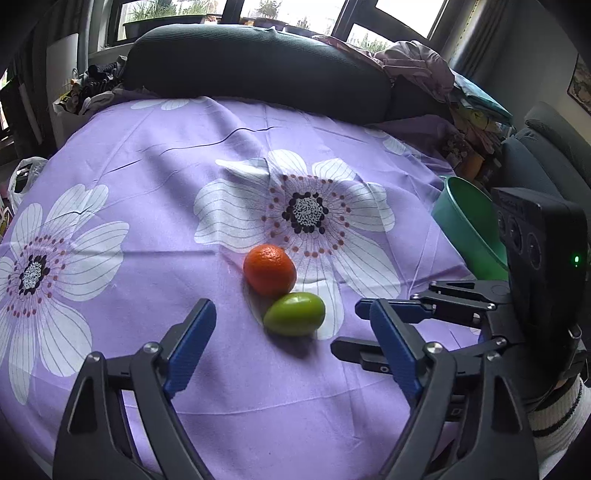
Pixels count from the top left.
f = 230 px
Side to side, the width of the orange is about 0.03 meters.
Of the purple cloth at (138, 222) and the green bowl, the one sitting further away is the green bowl.
Measured from the camera, the green fruit is 0.15 meters away.
